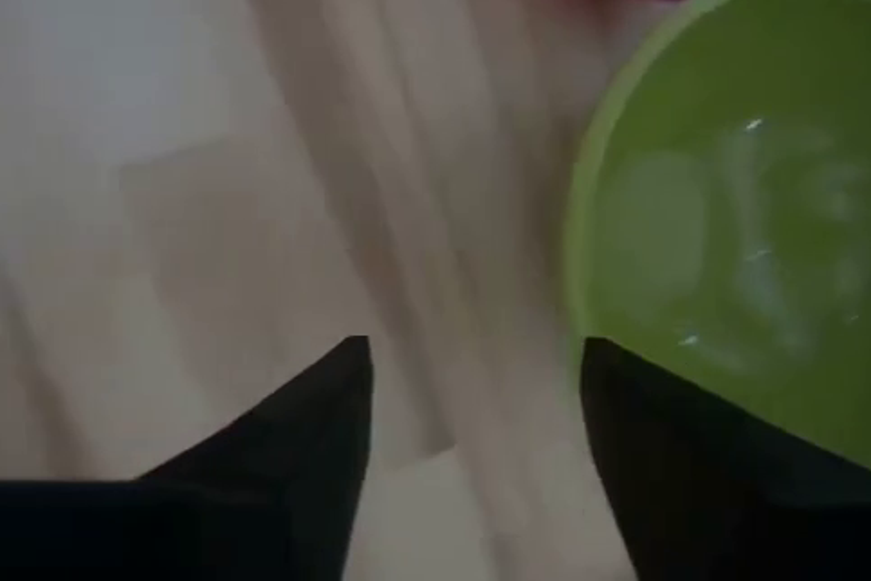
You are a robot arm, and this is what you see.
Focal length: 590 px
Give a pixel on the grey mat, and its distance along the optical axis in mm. I'd need a view that shows the grey mat, and this one doesn't.
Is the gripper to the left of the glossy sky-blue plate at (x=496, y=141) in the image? I can't spot any glossy sky-blue plate.
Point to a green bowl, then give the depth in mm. (x=772, y=202), 275 millimeters
